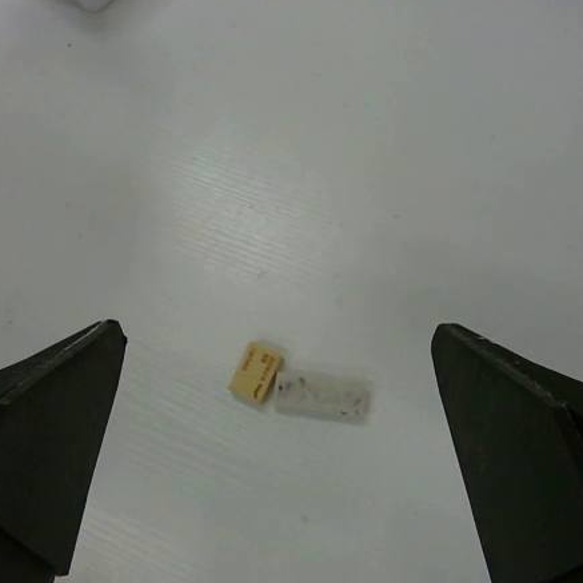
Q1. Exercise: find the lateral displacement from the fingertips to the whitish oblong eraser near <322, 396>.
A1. right: 28 millimeters

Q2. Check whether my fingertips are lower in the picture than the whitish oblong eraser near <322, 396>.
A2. no

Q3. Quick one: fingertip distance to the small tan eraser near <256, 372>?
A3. 172 millimeters

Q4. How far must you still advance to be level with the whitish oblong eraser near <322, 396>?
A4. 62 millimeters

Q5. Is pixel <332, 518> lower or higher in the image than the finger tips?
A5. lower

